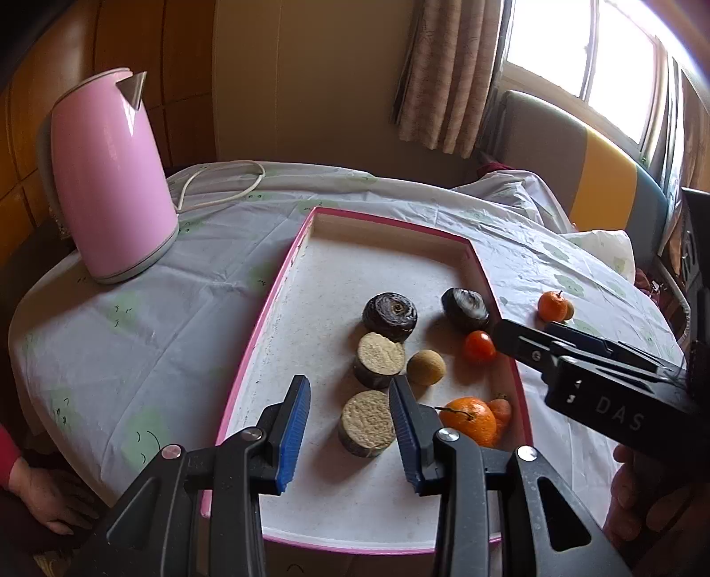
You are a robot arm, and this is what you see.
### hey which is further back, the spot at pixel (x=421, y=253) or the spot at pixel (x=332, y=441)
spot at pixel (x=421, y=253)

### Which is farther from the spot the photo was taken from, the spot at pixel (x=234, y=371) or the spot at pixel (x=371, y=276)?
spot at pixel (x=371, y=276)

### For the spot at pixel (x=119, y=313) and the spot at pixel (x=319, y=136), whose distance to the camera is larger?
spot at pixel (x=319, y=136)

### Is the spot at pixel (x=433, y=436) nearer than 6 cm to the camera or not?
No

